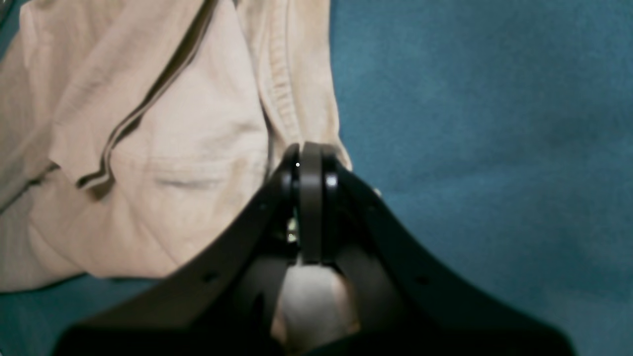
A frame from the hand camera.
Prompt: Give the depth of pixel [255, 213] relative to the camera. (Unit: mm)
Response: About 81 mm.

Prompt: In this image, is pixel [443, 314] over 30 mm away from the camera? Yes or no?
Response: yes

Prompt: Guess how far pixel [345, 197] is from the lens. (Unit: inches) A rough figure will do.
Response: I'd estimate 4 in.

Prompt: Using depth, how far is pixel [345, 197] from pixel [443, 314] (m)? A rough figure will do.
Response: Close to 0.05 m.

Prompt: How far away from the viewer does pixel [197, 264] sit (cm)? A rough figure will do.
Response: Its depth is about 6 cm.

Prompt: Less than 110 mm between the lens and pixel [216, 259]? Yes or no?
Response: yes

